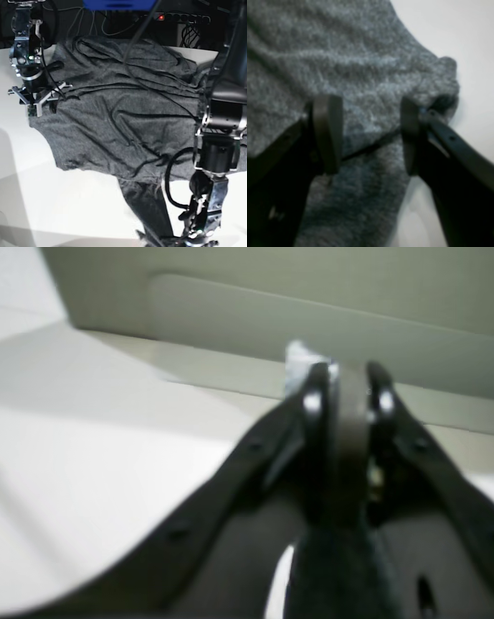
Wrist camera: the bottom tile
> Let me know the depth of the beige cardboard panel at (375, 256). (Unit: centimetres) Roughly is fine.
34 cm.
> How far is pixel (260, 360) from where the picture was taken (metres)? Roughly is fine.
0.49 m.
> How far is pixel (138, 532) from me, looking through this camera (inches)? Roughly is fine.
14 in.
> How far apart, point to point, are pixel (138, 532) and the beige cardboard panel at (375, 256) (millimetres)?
325 mm.
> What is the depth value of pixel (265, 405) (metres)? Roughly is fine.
0.45 m.
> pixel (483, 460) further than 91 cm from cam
Nope.
